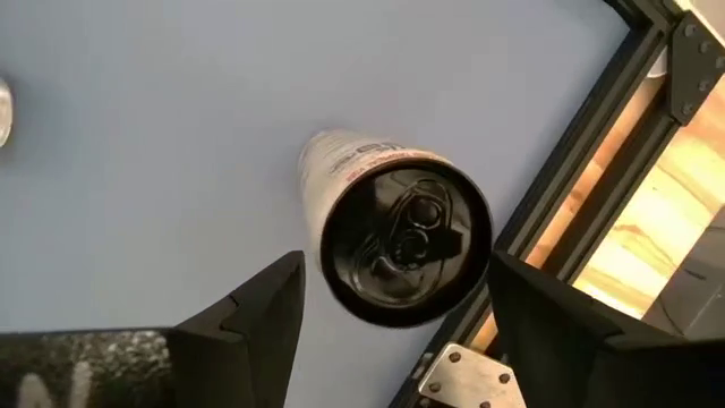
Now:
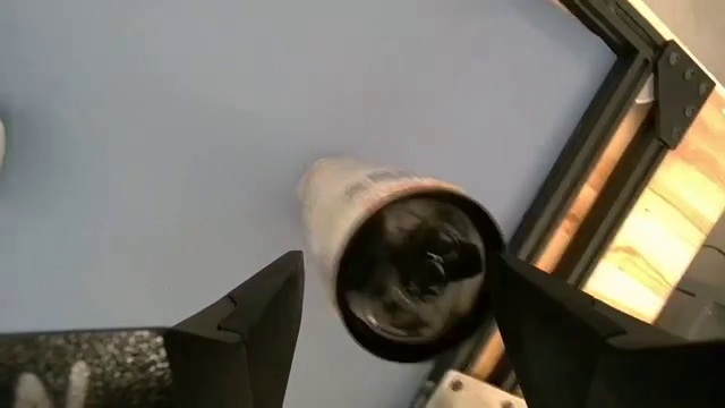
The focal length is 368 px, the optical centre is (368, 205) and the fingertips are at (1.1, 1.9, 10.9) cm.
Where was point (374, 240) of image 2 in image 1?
[358, 210]
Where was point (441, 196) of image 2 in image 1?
[426, 167]
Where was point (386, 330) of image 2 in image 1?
[373, 296]
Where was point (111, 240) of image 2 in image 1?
[115, 216]
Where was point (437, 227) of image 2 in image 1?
[422, 197]
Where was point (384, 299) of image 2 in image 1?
[370, 268]
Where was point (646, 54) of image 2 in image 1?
[660, 26]
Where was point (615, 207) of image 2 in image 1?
[621, 185]
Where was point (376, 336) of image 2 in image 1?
[363, 301]
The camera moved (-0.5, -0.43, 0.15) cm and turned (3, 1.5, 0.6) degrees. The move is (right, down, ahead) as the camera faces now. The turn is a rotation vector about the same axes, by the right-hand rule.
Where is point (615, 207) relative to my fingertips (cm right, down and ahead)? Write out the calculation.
In image 1: (621, 185)
Lens distortion: small
With the camera's turn undone = (621, 185) rotated by (-3, -1.5, -0.6) degrees = (607, 202)
Parallax in x = 607 - 615 = -8 px, too small to triangulate
Depth by eye ≈ 25.8 cm
Right of the camera ≈ 17.6 cm
Down from the camera ≈ 0.2 cm
From the fingertips = (right, down, depth) - fingertips = (17.6, 0.2, 25.8) - (1.1, 1.9, 10.9) = (16.5, -1.7, 14.9) cm
Is that point where the fingertips would close? no
